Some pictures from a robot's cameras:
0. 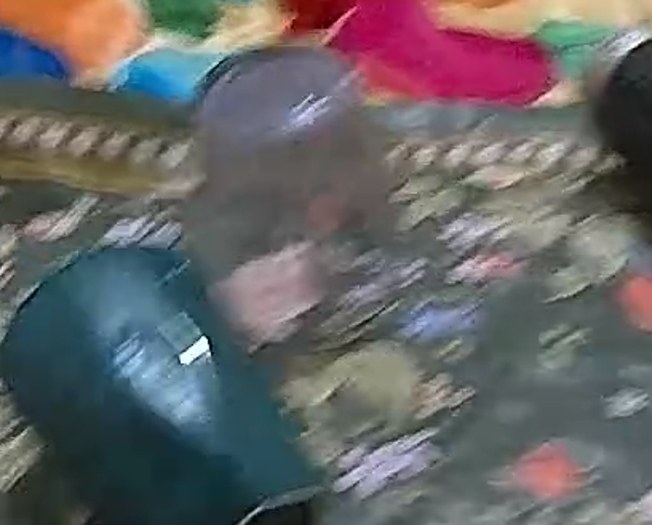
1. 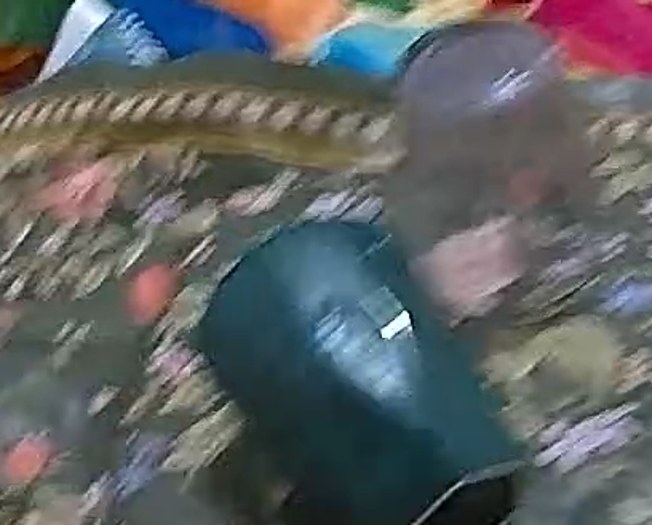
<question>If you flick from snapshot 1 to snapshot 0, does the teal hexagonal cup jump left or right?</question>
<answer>Left</answer>
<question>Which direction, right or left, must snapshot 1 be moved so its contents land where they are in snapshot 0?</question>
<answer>Left</answer>
